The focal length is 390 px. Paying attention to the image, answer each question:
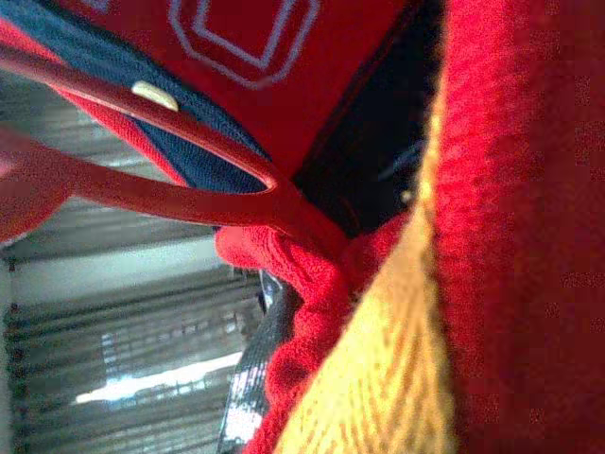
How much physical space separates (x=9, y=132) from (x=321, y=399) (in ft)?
0.253

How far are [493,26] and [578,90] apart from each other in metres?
0.016

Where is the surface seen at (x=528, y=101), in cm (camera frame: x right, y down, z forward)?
(3.4, -1.9, 5.8)

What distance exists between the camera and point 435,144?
0.064 m

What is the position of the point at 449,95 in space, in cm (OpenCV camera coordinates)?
(2.3, -2.2, 6.3)

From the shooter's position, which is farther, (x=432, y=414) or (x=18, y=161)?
(x=18, y=161)

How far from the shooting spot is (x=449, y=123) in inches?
2.47

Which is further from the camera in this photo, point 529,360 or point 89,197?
point 89,197

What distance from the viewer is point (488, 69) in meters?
0.060

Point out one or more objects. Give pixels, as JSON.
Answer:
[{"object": "red hanger", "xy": [171, 188]}]

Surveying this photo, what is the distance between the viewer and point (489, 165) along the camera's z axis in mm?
59

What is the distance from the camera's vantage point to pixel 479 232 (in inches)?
2.21

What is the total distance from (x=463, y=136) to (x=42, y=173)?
77 millimetres

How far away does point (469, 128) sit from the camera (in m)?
0.061

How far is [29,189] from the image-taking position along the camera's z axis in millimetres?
72

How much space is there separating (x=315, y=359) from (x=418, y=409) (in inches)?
1.03

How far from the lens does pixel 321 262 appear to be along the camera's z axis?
8.8cm
